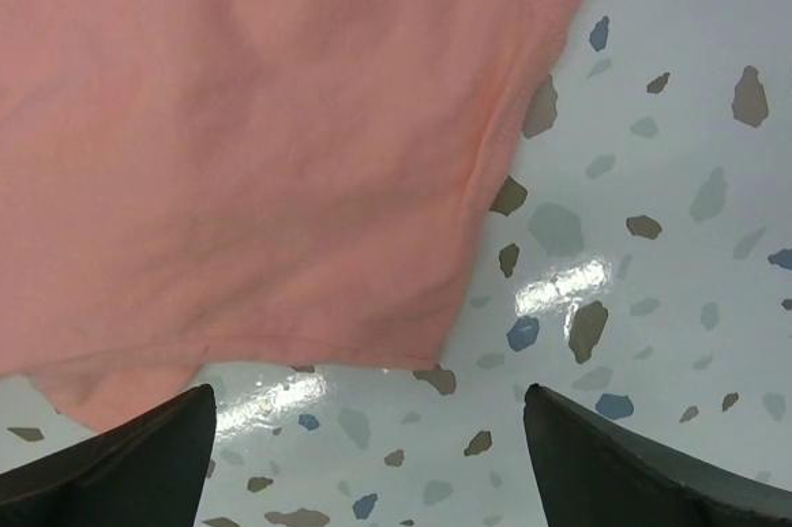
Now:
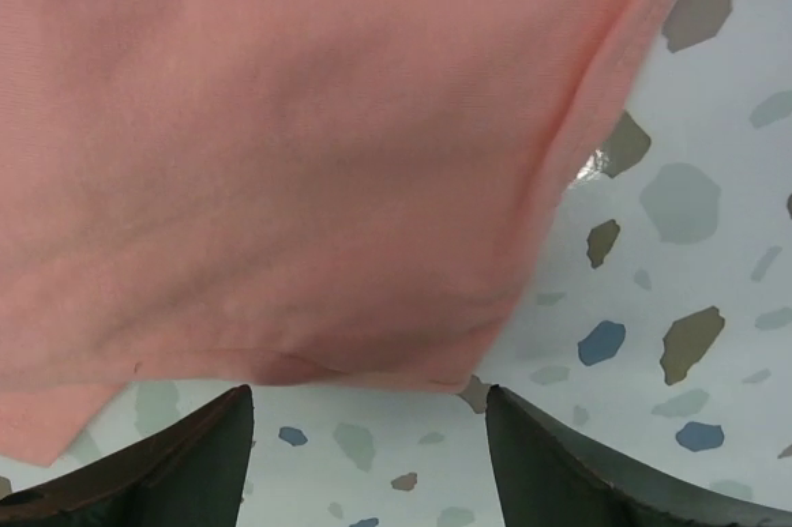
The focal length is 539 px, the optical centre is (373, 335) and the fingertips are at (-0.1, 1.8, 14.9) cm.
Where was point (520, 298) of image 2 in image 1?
[460, 303]
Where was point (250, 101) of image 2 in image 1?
[285, 166]
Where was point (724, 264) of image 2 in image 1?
[596, 269]
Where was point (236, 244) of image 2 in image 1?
[276, 258]
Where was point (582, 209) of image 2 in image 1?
[491, 237]
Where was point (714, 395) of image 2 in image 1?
[616, 370]
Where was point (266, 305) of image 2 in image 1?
[294, 302]
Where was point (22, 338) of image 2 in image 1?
[138, 323]
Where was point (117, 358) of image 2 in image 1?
[194, 341]
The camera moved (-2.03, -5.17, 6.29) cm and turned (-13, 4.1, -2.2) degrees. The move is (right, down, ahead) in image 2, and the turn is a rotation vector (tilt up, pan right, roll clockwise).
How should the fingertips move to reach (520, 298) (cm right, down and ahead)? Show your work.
Match in image 1: (460, 303)
Lens distortion: small
With the camera's turn undone = (460, 303) rotated by (13, -4.1, 2.2) degrees = (427, 180)
Parallax in y = 180 - 298 = -118 px
Pixels from centre = 180 - 335 = -155 px
Depth = (focal length * move down - pixels from centre * move ahead) / parallax = (539 * (-5.17) - (-155) * 6.29) / (-118) = (-2786.63 - (-974.95)) / (-118) = -1811.68 / (-118) = 15.4 cm
Right of the camera = (x - centre x) * depth / focal length = (520 - 373) * 15.4 / 539 = 4.2 cm
Down from the camera = (y - centre y) * depth / focal length = (298 - 335) * 15.4 / 539 = -1.1 cm
From the fingertips = (right, down, depth) - fingertips = (4.2, -1.1, 15.4) - (-0.1, 1.8, 14.9) = (4.3, -2.9, 0.5) cm
Between the fingers? no
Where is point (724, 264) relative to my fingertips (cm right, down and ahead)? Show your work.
Match in image 1: (596, 269)
Lens distortion: small
With the camera's turn undone = (596, 269) rotated by (13, -4.1, 2.2) degrees = (567, 151)
Parallax in x = 567 - 724 = -157 px
Pixels from centre = 567 - 373 = 194 px
Depth = (focal length * move right - pixels from centre * move ahead) / parallax = (539 * (-2.03) - 194 * 6.29) / (-157) = (-1094.17 - 1220.26) / (-157) = -2314.43 / (-157) = 14.7 cm
Right of the camera = (x - centre x) * depth / focal length = (724 - 373) * 14.7 / 539 = 9.6 cm
Down from the camera = (y - centre y) * depth / focal length = (264 - 335) * 14.7 / 539 = -1.9 cm
From the fingertips = (right, down, depth) - fingertips = (9.6, -1.9, 14.7) - (-0.1, 1.8, 14.9) = (9.7, -3.7, -0.2) cm
Between the fingers? no
